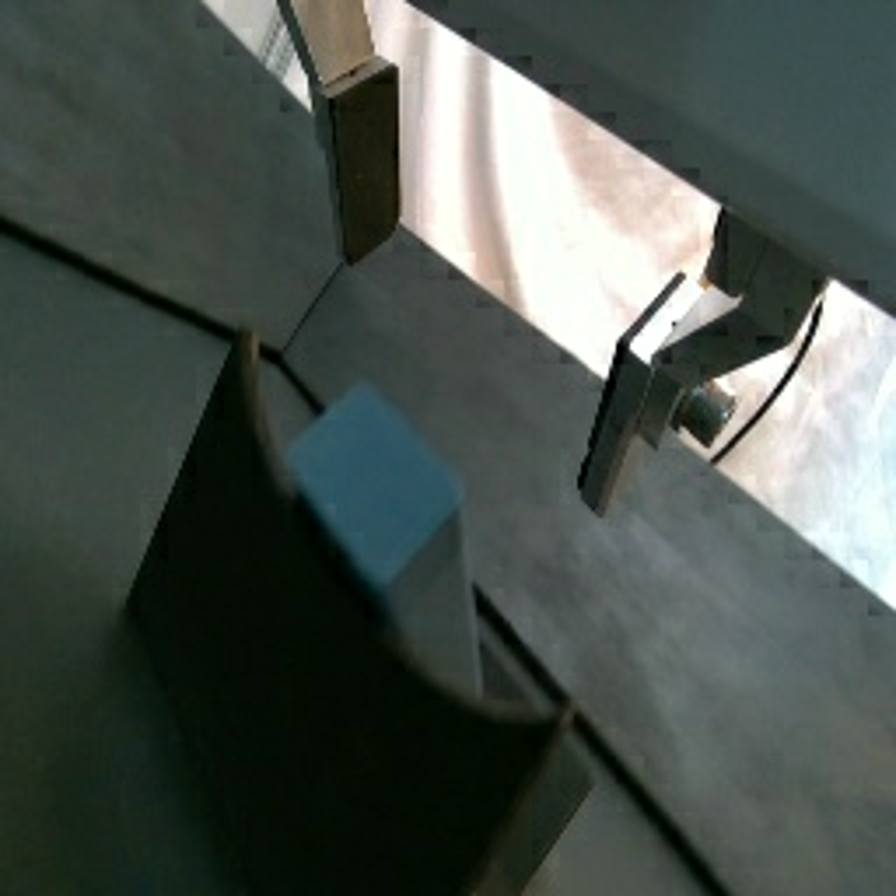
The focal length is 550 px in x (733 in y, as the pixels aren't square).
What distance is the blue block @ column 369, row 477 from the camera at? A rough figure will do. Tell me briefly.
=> That's 128mm.
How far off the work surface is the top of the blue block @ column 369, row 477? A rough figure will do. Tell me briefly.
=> Its top is 85mm up.
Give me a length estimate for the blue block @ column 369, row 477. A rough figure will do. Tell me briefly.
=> Maybe 40mm.
